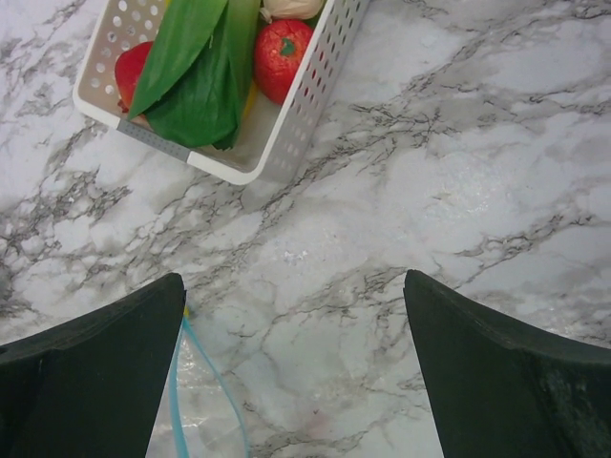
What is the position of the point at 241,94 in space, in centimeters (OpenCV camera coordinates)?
(-5.2, -10.6, 29.2)

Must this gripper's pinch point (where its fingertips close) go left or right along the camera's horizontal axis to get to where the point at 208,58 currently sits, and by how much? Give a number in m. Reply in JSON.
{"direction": "left", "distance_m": 0.067}

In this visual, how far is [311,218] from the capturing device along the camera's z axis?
34.9 centimetres

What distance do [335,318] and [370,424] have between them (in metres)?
0.10

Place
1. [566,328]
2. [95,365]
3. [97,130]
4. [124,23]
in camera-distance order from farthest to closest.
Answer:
1. [97,130]
2. [124,23]
3. [566,328]
4. [95,365]

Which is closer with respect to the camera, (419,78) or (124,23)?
(419,78)

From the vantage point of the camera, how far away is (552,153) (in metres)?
0.29

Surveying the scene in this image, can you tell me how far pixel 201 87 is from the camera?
0.919 feet

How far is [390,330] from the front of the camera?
324 millimetres

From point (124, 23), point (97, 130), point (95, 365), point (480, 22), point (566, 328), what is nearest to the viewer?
point (95, 365)

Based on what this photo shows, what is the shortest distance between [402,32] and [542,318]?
26.5cm

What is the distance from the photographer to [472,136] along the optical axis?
30.8 centimetres

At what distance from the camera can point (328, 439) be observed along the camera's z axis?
338 millimetres

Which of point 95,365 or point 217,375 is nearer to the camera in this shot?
point 95,365

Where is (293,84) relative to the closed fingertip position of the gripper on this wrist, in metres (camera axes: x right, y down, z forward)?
(-0.004, -0.125, 0.119)

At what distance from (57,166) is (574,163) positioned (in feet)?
1.77

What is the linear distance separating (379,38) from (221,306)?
0.964 ft

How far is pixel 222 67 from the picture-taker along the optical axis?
27.7 centimetres

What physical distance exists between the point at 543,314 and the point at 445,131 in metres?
0.17

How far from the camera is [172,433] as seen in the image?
39.0 centimetres

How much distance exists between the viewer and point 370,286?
0.33 meters

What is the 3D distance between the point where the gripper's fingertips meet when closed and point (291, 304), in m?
0.21

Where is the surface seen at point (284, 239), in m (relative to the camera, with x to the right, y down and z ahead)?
(-0.022, 0.008, 0.357)

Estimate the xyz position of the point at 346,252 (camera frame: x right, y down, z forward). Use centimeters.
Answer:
(3.4, 1.9, 33.8)

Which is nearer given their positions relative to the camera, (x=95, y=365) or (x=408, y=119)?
(x=95, y=365)

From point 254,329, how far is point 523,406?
31.8 cm

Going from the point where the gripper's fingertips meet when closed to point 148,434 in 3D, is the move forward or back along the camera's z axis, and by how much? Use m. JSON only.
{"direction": "back", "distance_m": 0.035}
